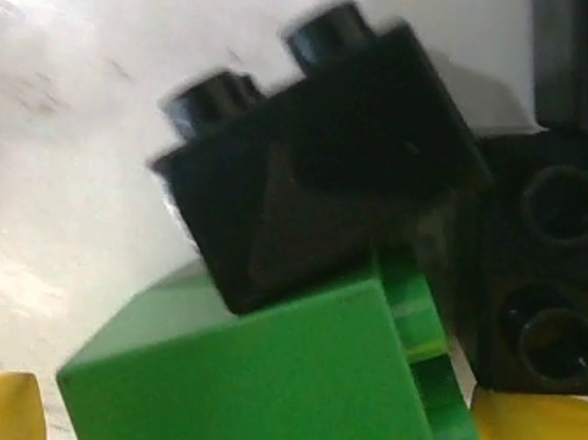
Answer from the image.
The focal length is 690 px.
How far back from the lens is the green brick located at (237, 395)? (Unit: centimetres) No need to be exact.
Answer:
Estimated at 8 cm.
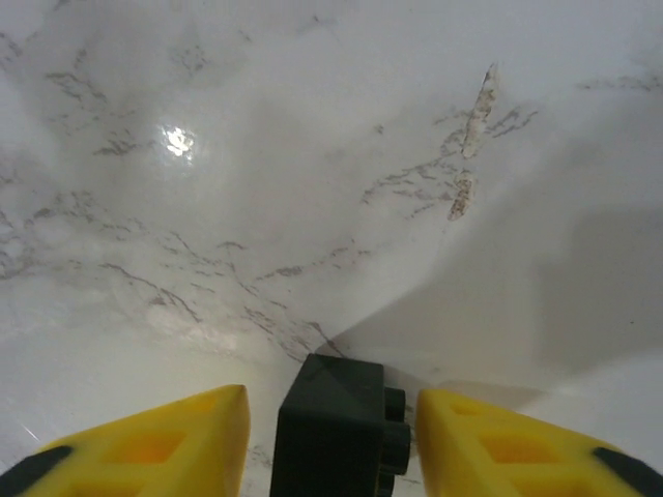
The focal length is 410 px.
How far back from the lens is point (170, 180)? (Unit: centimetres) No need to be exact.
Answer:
Estimated at 10 cm.
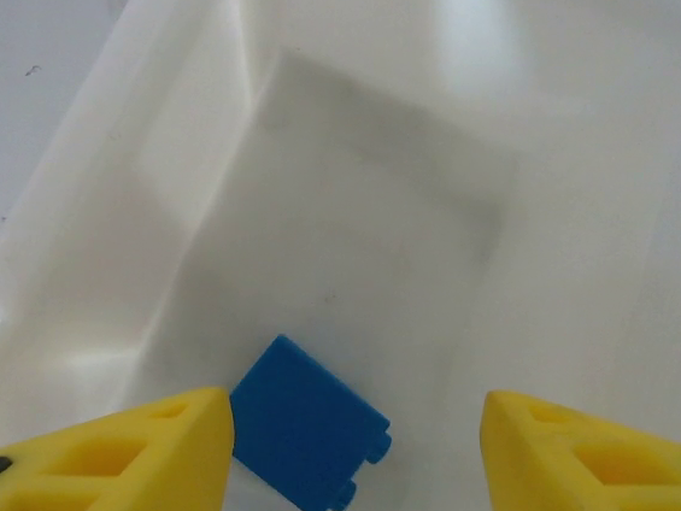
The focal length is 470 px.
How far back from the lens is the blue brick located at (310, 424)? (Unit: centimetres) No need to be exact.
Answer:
Estimated at 12 cm.
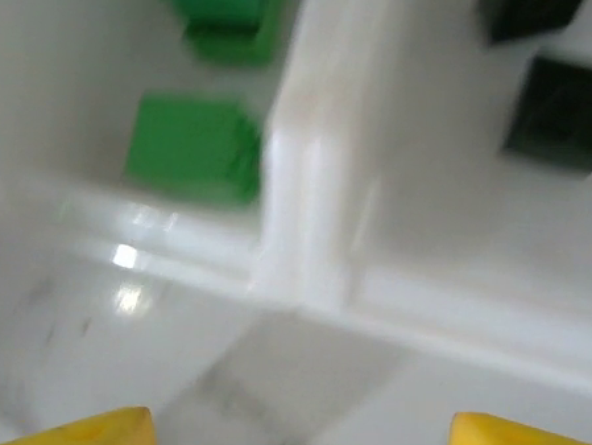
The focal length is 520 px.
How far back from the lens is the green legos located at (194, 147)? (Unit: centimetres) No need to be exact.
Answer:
Estimated at 18 cm.
